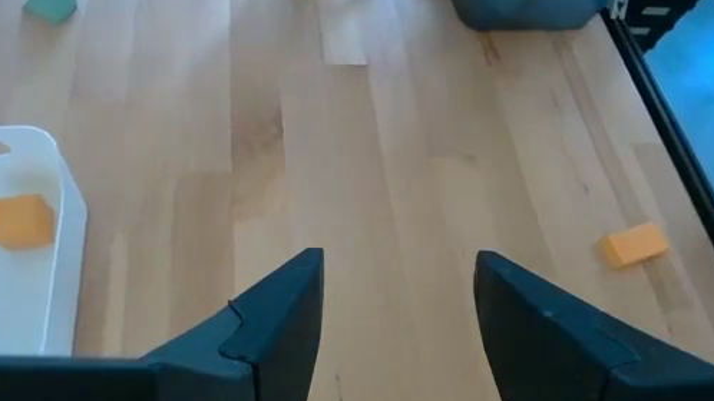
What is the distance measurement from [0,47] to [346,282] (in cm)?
40.0

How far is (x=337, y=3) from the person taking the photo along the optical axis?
0.54m

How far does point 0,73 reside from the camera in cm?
42.6

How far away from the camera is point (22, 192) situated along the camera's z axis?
363mm

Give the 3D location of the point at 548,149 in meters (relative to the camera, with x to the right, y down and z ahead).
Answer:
(0.203, -0.054, 0.490)

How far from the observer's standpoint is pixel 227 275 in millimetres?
378

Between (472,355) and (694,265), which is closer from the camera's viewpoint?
(472,355)

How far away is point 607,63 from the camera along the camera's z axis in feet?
1.86

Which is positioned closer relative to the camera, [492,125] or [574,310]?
[574,310]

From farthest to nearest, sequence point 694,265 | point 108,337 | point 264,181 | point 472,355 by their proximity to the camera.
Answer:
point 694,265, point 264,181, point 472,355, point 108,337

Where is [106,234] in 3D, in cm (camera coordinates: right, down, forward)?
(-20.4, 2.7, 37.7)

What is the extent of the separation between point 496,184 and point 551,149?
84 mm

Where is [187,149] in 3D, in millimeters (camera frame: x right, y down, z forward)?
(-155, -47, 423)

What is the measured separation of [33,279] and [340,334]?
0.778ft

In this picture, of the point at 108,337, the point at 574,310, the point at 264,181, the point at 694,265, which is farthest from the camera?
the point at 694,265

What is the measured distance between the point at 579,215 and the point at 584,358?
44.0 centimetres

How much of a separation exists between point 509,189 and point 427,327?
0.543 ft

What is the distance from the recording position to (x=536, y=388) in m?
0.08

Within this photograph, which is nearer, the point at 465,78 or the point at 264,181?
the point at 264,181

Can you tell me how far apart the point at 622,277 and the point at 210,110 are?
0.42 m

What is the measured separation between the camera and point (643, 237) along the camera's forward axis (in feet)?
1.46

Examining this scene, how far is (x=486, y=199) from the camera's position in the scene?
0.45m

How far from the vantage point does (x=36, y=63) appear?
0.44m
